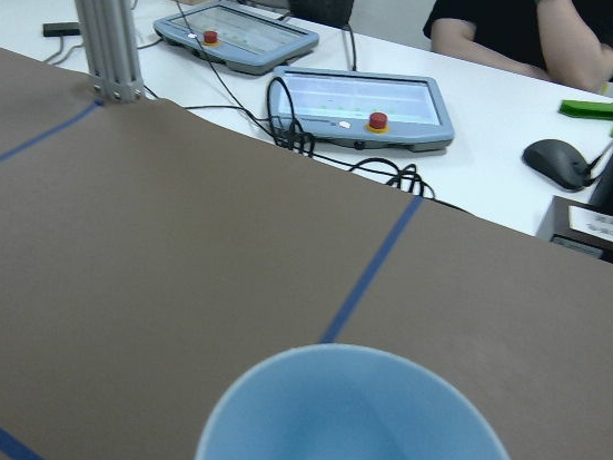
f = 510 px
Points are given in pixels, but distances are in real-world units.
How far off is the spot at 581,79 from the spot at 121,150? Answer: About 34.9 inches.
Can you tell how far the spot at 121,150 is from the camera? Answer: About 22.5 inches.
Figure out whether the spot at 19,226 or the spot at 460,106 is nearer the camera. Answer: The spot at 19,226.
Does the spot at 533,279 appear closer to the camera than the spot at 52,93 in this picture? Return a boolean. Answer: True
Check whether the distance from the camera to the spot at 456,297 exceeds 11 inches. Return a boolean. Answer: True
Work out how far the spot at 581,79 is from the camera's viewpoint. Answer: About 39.9 inches.
